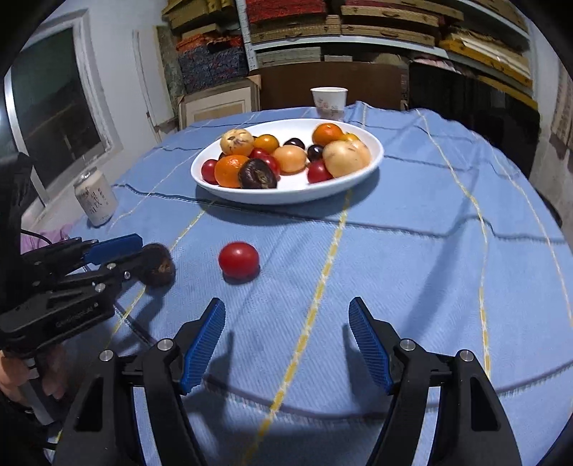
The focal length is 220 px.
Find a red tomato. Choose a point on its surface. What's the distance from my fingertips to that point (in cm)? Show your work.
Where the fingertips would meet: pixel (289, 305), depth ≈ 12.9 cm
Red tomato: pixel (237, 257), depth ≈ 15.8 cm
Ahead = object depth - fingertip depth = 15.8 - 12.9 = 2.9 cm
Right of the fingertips ≈ -3.7 cm
Down from the fingertips ≈ -2.7 cm
Total distance = √(ahead² + right² + down²) = √(2.9² + (-3.7)² + (-2.7)²) = 5.4 cm
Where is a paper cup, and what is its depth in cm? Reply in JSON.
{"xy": [329, 101], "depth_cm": 36.2}
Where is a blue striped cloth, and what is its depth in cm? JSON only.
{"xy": [452, 251], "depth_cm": 15.3}
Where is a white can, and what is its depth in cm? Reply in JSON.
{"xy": [100, 196], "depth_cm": 25.5}
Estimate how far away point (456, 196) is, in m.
0.211
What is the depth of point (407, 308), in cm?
13.6
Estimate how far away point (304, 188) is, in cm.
18.6
